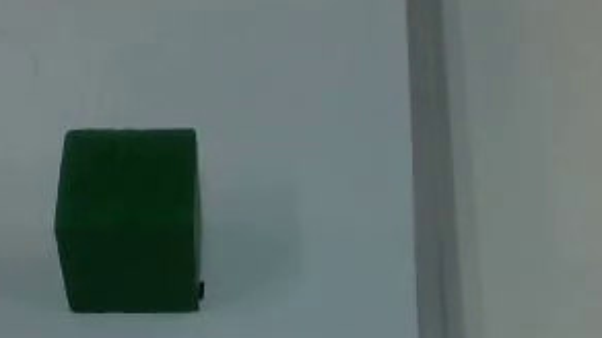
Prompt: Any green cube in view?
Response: yes

